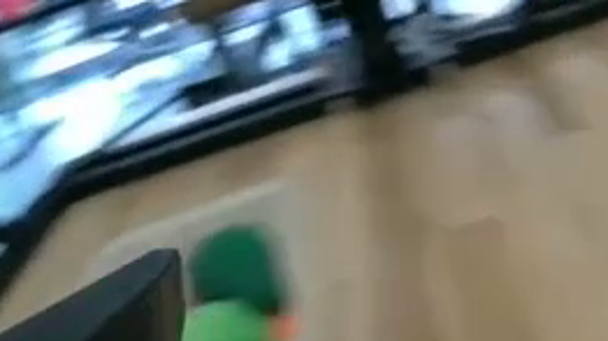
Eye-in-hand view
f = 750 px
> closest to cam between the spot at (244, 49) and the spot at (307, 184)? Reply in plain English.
Of the spot at (307, 184) and the spot at (244, 49), the one nearer the lens is the spot at (307, 184).
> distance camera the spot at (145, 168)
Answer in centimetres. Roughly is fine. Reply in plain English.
The spot at (145, 168) appears at a camera distance of 81 cm.
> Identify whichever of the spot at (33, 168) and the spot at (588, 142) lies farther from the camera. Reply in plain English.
Comparing how far the spot at (33, 168) and the spot at (588, 142) are from the camera, the farther is the spot at (33, 168).
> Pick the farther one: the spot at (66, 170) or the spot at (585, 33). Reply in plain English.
Of the spot at (66, 170) and the spot at (585, 33), the one sitting further away is the spot at (66, 170).
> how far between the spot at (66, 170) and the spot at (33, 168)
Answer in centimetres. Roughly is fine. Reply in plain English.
The vector from the spot at (66, 170) to the spot at (33, 168) has a length of 330 cm.
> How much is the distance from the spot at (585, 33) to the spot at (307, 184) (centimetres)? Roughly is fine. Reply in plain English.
The 3D distance between the spot at (585, 33) and the spot at (307, 184) comes to 31 cm.
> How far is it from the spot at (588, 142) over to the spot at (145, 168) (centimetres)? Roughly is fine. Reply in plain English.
Measured point to point, the spot at (588, 142) and the spot at (145, 168) are 47 cm apart.
